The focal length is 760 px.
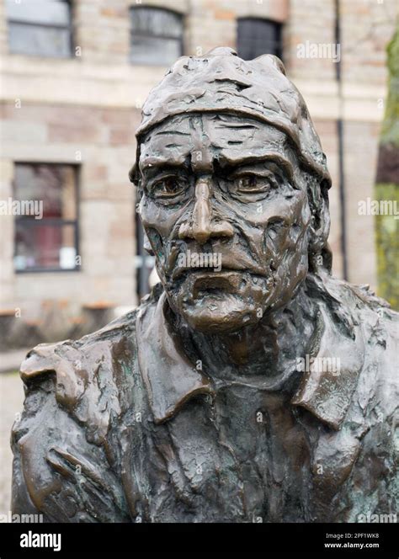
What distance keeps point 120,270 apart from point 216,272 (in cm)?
1102

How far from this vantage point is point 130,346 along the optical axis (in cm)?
281

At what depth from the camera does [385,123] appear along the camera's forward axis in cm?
700

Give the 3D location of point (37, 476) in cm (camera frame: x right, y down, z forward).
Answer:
(-55, 67, 261)

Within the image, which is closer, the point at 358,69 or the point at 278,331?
the point at 278,331

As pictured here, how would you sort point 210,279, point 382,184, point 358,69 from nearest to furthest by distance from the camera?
point 210,279 → point 382,184 → point 358,69

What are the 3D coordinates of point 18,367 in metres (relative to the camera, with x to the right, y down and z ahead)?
(-2.68, 1.30, 11.27)

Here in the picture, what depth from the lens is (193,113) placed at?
2385mm

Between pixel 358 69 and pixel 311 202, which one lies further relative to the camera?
pixel 358 69

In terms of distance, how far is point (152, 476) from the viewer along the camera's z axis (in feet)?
8.61

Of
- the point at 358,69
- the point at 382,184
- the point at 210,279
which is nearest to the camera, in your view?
the point at 210,279

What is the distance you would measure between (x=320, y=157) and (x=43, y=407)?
51.6 inches

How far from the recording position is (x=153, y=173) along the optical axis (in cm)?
246

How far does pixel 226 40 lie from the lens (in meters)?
13.7

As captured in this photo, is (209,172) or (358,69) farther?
(358,69)

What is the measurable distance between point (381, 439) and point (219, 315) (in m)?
0.75

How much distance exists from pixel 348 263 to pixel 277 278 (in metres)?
12.9

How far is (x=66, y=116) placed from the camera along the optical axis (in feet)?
42.6

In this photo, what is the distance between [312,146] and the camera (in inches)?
103

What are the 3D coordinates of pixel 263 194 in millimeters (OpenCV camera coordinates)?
(204, -271, 2426)

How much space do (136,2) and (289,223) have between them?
11.9m

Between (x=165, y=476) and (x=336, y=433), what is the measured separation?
0.60m

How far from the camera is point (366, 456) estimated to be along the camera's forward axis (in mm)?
2584
